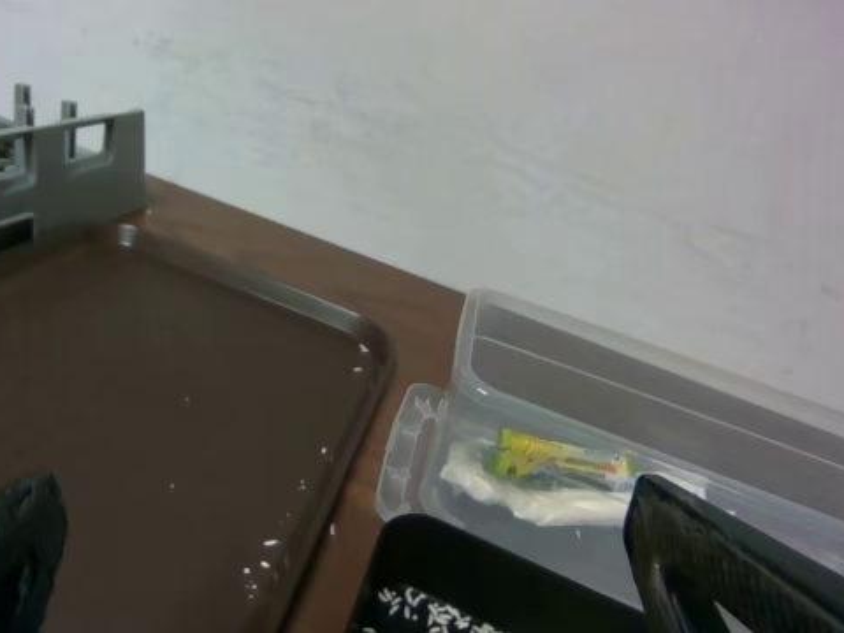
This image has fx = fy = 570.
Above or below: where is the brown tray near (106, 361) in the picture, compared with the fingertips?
above
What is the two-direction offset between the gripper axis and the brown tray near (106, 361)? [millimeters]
152 millimeters left; 110 millimeters down
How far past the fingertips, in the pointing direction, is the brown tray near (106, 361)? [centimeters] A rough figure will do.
25 centimeters
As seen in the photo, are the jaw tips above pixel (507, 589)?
yes
